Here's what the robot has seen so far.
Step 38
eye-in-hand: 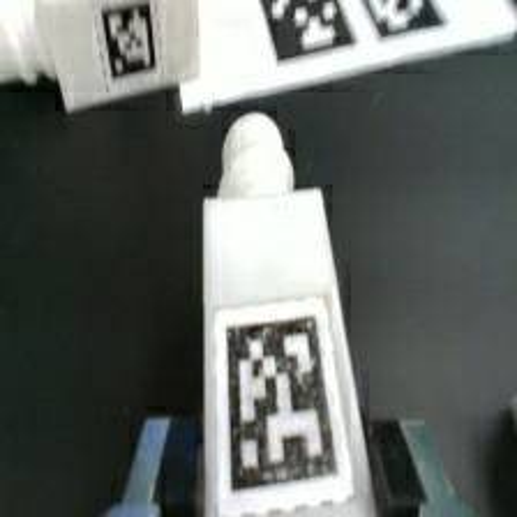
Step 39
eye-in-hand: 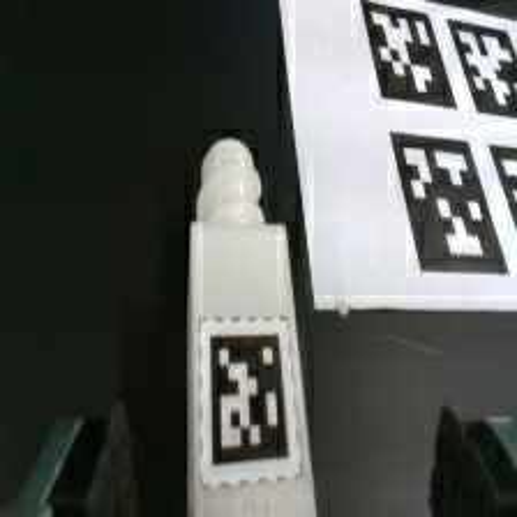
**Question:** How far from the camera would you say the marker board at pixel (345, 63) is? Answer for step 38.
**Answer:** Approximately 19.9 centimetres.

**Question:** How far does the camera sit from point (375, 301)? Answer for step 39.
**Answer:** Approximately 15.1 centimetres.

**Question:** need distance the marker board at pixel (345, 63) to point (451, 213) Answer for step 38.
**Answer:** Approximately 7.1 centimetres.

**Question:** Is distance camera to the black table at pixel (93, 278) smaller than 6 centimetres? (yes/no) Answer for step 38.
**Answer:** No.

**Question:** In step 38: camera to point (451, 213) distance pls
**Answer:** Approximately 16.6 centimetres.

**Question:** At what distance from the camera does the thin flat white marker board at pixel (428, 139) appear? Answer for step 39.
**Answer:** Approximately 19.2 centimetres.

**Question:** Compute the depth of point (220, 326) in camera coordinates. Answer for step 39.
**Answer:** Approximately 10.1 centimetres.

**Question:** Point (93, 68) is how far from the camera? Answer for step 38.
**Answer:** Approximately 16.3 centimetres.

